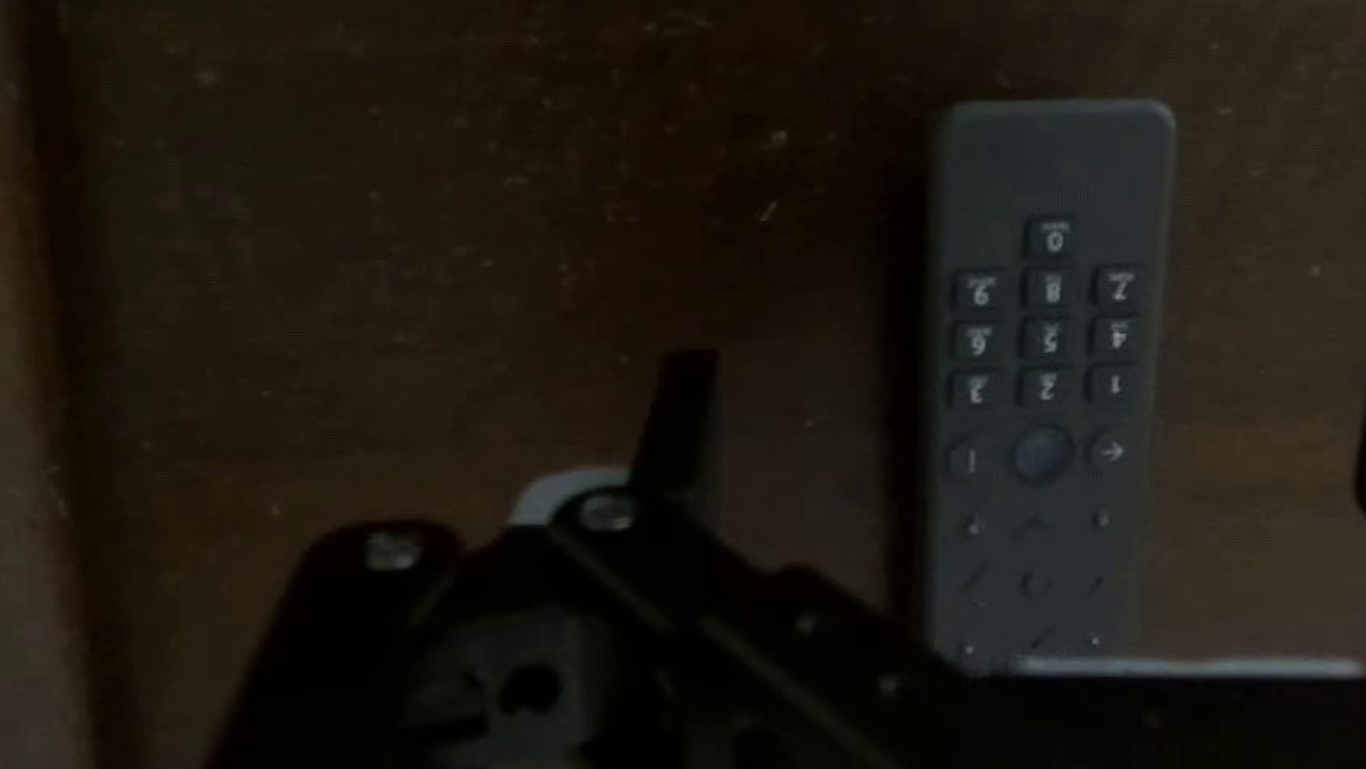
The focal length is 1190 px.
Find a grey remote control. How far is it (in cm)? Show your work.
Pixel: (1053, 168)
Opposite edges: (925, 374), (1148, 393)
Size in the image = sqrt((1148 - 925)**2 + (393 - 374)**2) = 224 px
Real size ~ 4.3 cm
Distance from the camera = focal length * real size / size in the image = 1190 * 4.3 / 224 = 22.8 cm
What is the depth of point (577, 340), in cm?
23.6
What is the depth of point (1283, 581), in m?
0.27
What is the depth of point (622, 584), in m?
0.10
